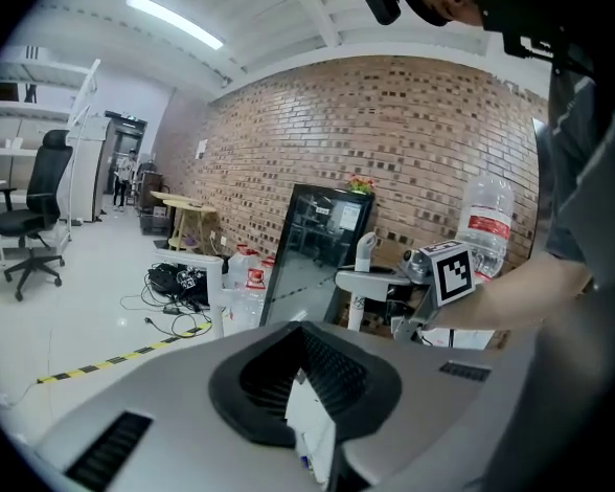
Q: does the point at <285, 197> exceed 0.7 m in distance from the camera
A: Yep.
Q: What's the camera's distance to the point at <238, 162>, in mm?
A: About 1685 mm from the camera.
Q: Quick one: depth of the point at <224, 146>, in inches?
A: It's 72.2 in away.
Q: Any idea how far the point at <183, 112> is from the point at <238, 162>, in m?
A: 3.204 m
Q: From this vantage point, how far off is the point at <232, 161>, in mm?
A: Estimated at 1741 mm.
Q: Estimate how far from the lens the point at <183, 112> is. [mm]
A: 2462 mm from the camera.
